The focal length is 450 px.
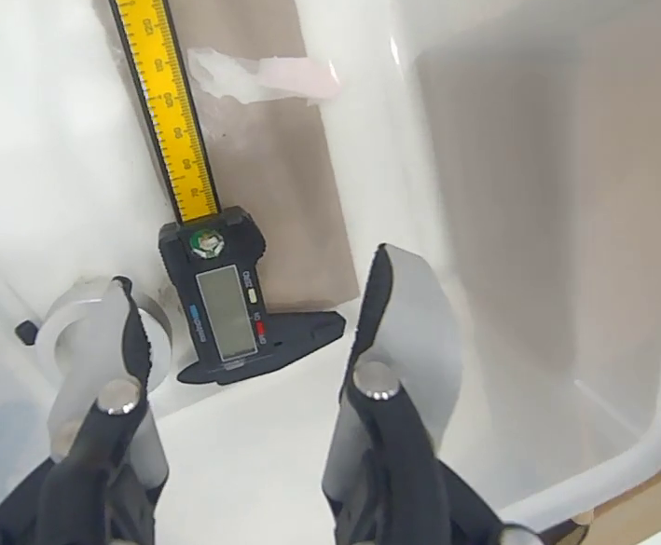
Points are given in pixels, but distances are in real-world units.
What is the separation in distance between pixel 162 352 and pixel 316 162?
9.1 cm

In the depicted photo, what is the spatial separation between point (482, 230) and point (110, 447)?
0.14 meters

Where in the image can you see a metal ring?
(51, 336)

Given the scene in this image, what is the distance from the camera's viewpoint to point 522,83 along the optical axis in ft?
0.39

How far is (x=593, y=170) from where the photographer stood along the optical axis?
0.11m

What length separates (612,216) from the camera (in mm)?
112

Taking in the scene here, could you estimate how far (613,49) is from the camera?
3.59 inches

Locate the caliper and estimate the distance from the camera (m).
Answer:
[171, 126], 0.134 m

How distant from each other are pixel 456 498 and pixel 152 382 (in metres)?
0.12

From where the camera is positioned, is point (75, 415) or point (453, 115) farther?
point (453, 115)

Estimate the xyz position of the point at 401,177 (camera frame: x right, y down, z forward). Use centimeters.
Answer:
(2.7, -3.6, 17.8)

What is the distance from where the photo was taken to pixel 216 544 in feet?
0.49

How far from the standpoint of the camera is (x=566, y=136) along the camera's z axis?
11.3 cm

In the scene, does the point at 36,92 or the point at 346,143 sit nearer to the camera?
the point at 36,92

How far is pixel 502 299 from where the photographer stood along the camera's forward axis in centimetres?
17.5

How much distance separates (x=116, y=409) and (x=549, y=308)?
0.13 meters

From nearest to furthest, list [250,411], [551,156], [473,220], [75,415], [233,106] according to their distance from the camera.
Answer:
[75,415]
[551,156]
[233,106]
[473,220]
[250,411]

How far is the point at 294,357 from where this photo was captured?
0.18 metres

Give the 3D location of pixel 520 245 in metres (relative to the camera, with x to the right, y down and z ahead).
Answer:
(0.058, -0.008, 0.150)
